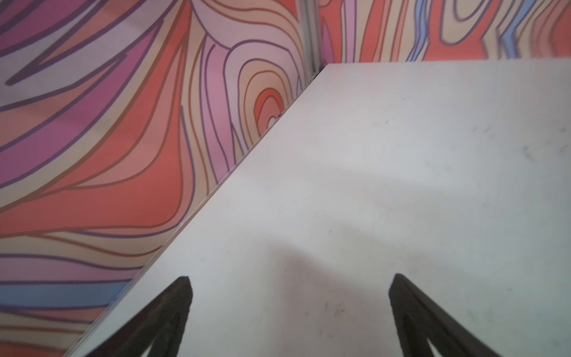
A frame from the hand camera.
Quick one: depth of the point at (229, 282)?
18.8 centimeters.
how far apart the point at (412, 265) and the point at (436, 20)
40.8 centimeters.
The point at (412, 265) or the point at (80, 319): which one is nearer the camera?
The point at (412, 265).
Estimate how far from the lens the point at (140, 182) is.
25.4 centimeters.
